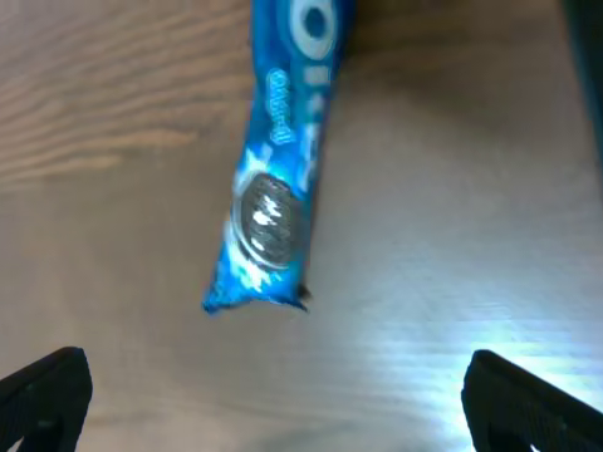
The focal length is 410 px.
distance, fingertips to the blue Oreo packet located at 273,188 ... 0.100 m.
